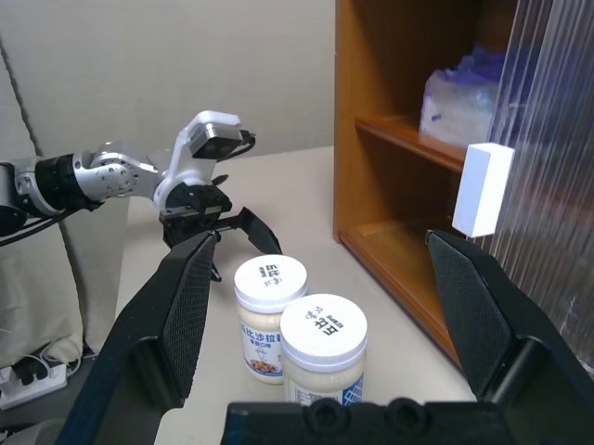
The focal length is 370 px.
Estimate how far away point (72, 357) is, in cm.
113.3
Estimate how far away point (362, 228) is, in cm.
45.8
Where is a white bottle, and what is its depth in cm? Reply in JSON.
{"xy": [269, 280], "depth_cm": 26.8}
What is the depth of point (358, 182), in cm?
43.0
